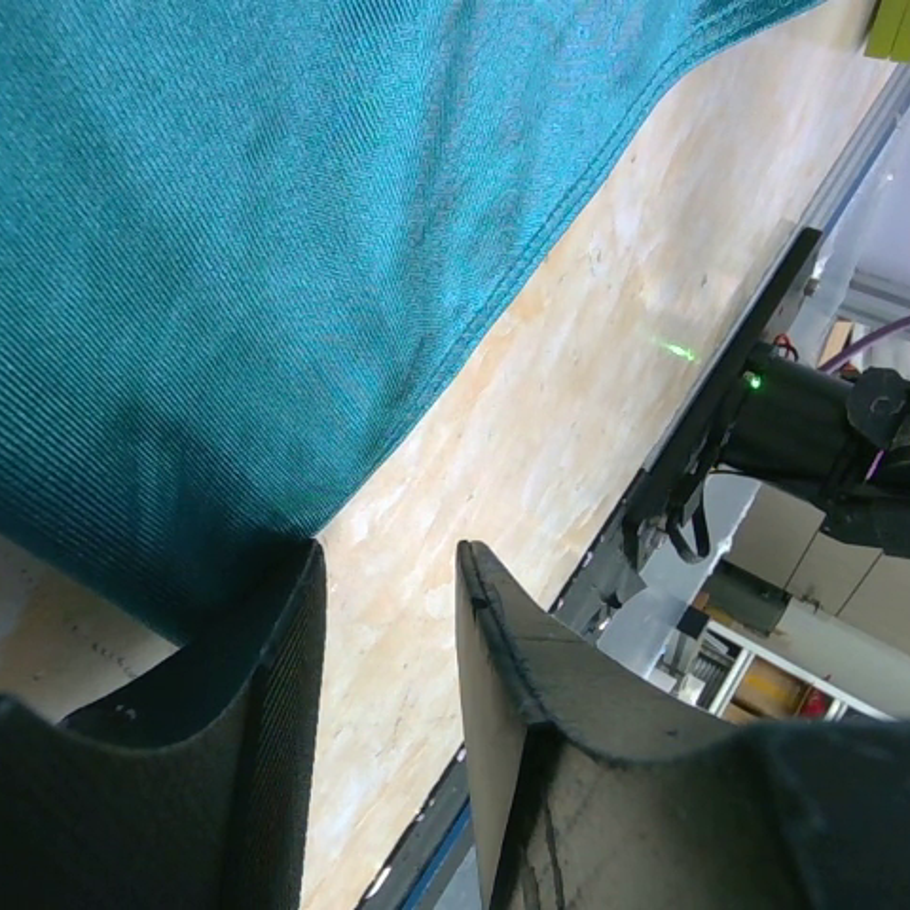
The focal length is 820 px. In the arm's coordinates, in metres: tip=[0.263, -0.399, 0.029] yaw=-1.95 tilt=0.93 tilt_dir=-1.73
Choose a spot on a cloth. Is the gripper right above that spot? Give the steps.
Cloth: pixel (118, 245)
Going straight down, the gripper lands at: (332, 528)
Gap right in the image ≈ -0.037 m
Gap up in the image ≈ 0.075 m
Image right, in the arm's axes = (cos(yaw), sin(yaw)) = (cos(-1.95), sin(-1.95)) = (-0.370, -0.929)
Image up, in the arm's axes = (-sin(yaw), cos(yaw)) = (0.929, -0.370)
Move = gap right × image right + gap up × image up = -0.037 × (-0.370, -0.929) + 0.075 × (0.929, -0.370) = (0.083, 0.007) m
Goal = tip + move = (0.263, -0.399) + (0.083, 0.007) = (0.346, -0.392) m
Length of the move = √(0.083² + 0.007²) = 0.083 m
Lined up (within 0.02 m)? 0.083 ≥ 0.02, so no
